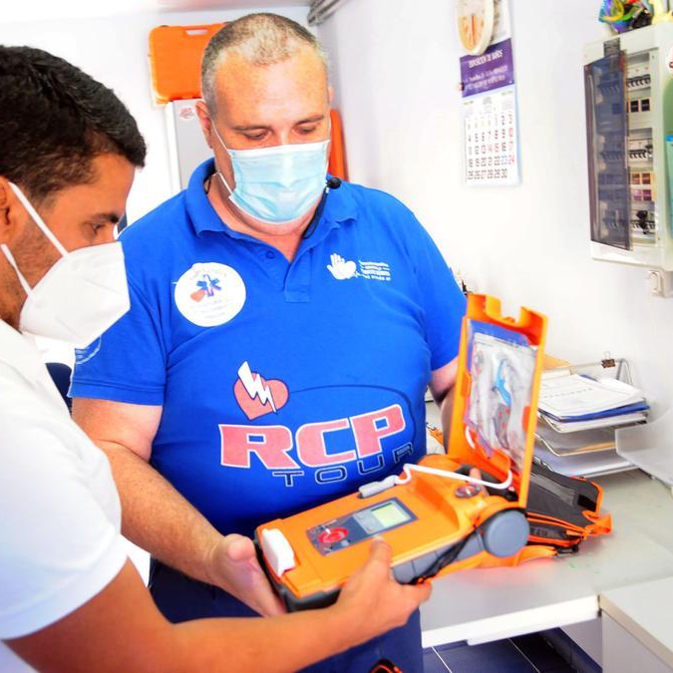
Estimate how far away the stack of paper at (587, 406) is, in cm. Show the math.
Edge pixels: (538, 406), (649, 406)
Physical size ≈ 26.1 cm
Size in the image = 649 − 538 = 111 px
Focal length ≈ 840 px
Depth = focal length × physical size ÷ size in the image = 840 × 26.1 ÷ 111 = 197.5 cm
